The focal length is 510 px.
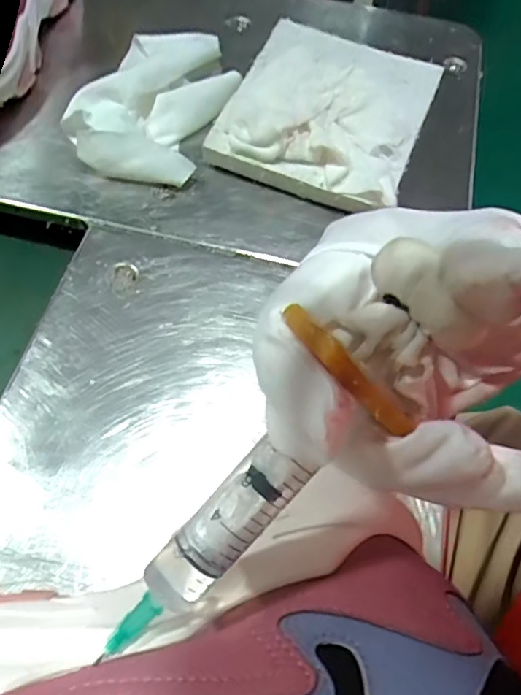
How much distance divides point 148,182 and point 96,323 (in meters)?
0.108

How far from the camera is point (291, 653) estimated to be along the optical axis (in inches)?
5.16

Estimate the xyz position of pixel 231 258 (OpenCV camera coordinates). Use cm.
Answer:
(-1.8, -5.5, 31.7)

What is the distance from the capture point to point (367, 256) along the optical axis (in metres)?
0.154

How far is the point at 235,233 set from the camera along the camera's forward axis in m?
0.325

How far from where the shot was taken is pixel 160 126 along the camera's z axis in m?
0.353

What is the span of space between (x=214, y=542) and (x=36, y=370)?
0.638ft

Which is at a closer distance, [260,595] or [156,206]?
[260,595]

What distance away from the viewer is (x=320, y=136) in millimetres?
335

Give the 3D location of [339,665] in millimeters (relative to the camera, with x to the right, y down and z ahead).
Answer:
(20, 81, 132)

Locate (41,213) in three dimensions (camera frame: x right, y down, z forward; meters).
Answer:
(-0.143, -0.087, 0.335)

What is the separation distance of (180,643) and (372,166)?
0.286m

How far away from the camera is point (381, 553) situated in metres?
0.165

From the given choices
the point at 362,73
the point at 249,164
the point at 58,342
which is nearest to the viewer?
the point at 58,342

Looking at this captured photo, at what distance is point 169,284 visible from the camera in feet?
0.999

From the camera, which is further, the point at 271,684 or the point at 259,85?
the point at 259,85

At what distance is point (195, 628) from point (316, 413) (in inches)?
2.95

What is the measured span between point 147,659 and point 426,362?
0.104 m

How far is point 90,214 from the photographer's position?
1.079 ft

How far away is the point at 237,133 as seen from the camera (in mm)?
330

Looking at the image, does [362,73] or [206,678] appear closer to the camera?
[206,678]

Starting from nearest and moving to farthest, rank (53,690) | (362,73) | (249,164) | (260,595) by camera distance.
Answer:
(53,690) → (260,595) → (249,164) → (362,73)

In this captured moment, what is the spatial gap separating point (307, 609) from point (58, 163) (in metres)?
0.304
